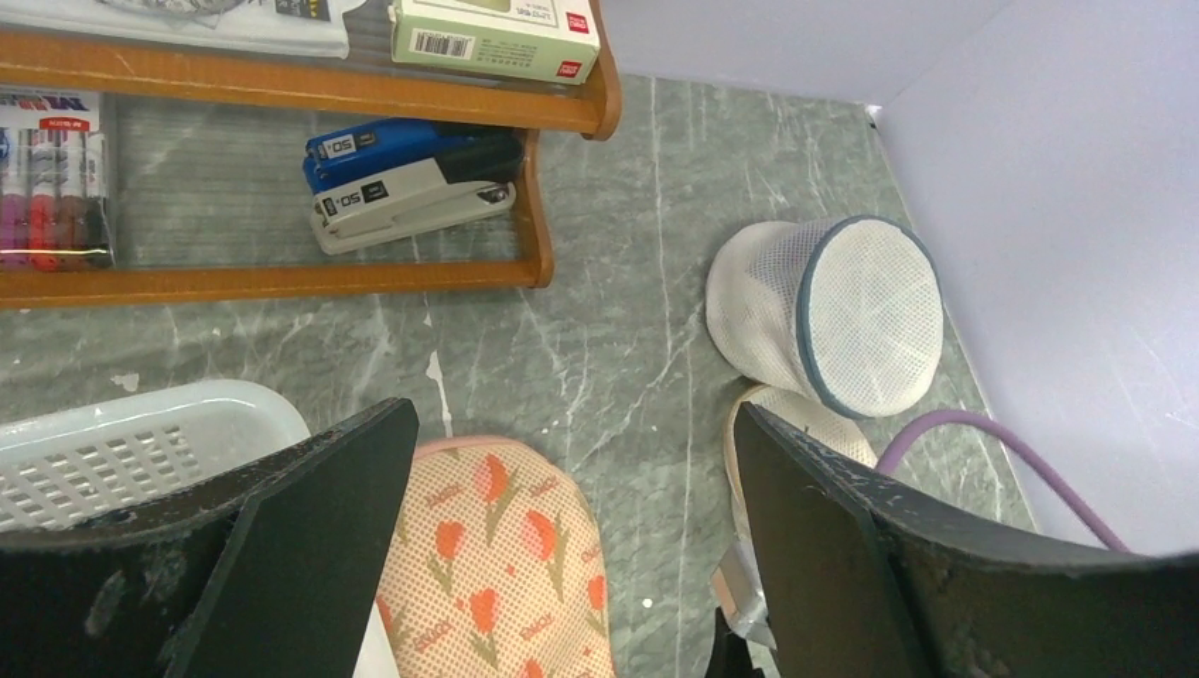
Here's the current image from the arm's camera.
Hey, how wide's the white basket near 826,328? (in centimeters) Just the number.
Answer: 19.9
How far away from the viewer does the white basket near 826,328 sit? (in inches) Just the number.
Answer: 18.3
